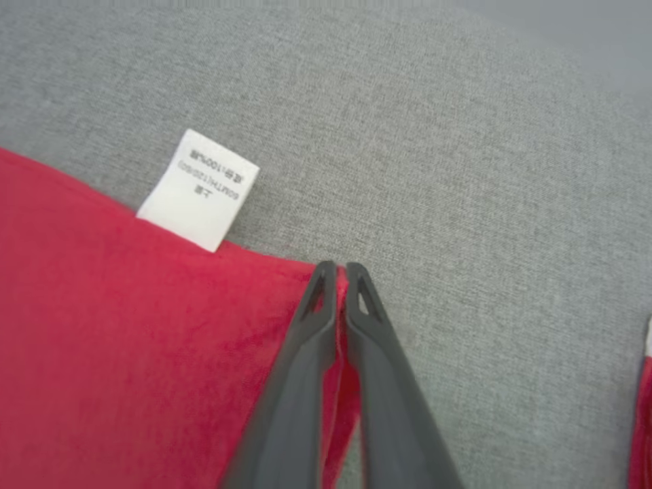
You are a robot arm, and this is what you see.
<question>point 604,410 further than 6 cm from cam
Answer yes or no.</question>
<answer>Yes</answer>
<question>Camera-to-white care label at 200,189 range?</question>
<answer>Roughly 11 cm</answer>
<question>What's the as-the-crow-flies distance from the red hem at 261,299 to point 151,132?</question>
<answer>Roughly 8 cm</answer>
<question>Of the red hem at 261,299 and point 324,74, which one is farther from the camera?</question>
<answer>Point 324,74</answer>
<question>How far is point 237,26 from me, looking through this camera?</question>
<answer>Roughly 16 cm</answer>
